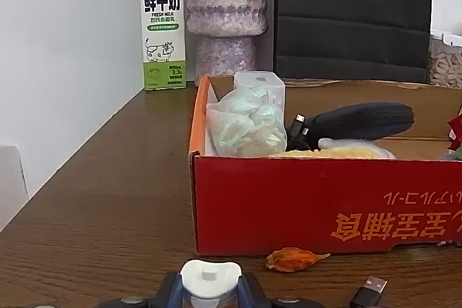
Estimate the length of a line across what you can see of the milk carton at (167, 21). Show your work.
Actual span ≈ 7.1 cm
Edge pixels: (141, 22), (184, 21)
Span in pixels = sqrt((184 - 141)^2 + (22 - 21)^2) = 43 px
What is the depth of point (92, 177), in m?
0.376
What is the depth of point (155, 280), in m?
0.245
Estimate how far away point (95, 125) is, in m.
0.840
